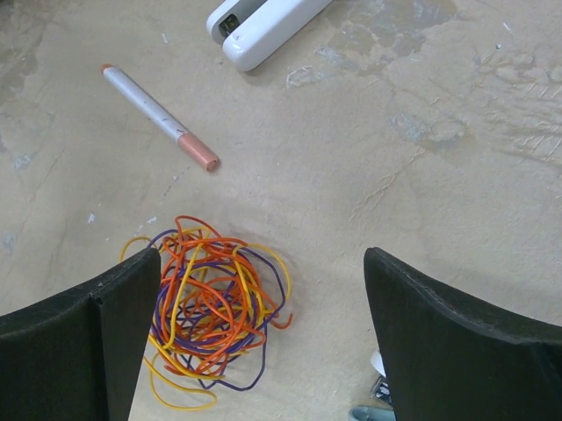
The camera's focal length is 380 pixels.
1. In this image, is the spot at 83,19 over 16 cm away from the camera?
yep
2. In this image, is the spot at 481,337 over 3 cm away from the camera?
yep
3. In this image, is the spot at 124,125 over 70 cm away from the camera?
nope
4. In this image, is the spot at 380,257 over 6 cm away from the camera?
yep
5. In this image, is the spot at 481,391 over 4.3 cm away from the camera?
yep
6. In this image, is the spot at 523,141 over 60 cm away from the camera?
nope
